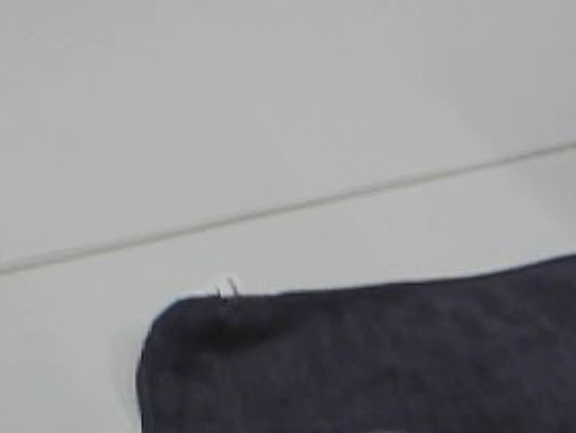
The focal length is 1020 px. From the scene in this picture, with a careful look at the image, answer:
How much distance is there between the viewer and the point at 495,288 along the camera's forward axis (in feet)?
1.390

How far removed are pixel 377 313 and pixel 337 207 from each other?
8.1 centimetres

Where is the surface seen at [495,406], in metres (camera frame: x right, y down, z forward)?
(0.075, 0.069, 0.368)

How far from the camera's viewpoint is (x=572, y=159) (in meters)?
0.513

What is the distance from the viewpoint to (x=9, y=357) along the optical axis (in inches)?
15.40

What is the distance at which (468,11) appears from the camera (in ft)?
2.148

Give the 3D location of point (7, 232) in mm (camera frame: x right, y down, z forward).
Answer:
(-123, 7, 456)

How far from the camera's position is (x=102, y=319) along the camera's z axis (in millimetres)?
409

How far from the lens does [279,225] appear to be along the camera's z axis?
0.463 meters

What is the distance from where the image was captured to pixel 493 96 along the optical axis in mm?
564

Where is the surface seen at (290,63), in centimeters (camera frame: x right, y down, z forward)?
(0.1, -8.8, 59.4)

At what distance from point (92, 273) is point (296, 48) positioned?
0.231 meters

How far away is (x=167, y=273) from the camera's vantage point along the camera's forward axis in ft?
1.426

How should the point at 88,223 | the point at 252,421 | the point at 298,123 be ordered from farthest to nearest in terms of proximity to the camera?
the point at 298,123
the point at 88,223
the point at 252,421

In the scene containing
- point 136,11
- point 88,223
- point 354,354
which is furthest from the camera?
point 136,11

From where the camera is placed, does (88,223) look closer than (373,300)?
No

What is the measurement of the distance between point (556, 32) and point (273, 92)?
0.627ft

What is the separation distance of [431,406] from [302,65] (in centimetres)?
27.6

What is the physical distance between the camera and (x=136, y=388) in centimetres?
37.7

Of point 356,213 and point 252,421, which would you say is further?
point 356,213

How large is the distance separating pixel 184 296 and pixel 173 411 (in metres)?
0.070

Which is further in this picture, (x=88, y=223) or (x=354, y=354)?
(x=88, y=223)

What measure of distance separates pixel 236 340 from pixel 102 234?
100 mm
